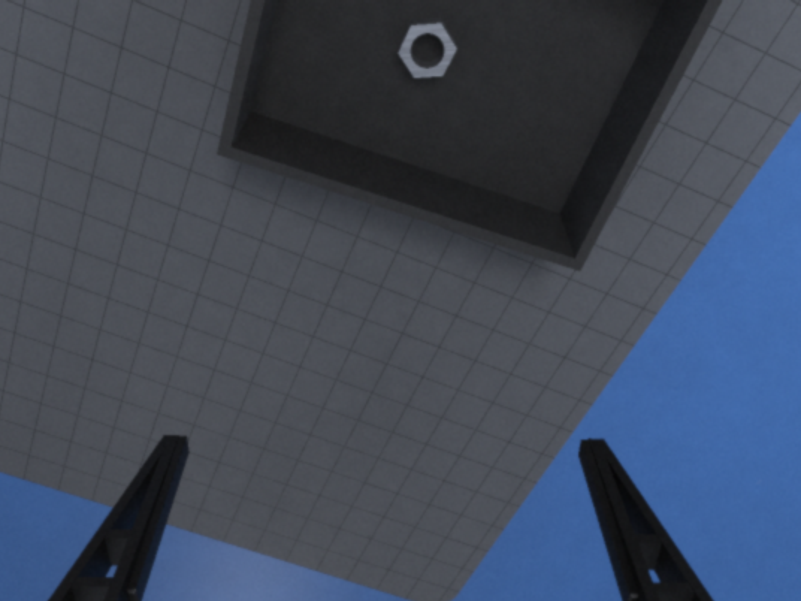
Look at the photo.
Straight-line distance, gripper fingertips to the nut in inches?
8.2 in
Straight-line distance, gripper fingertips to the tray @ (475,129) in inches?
8.5 in
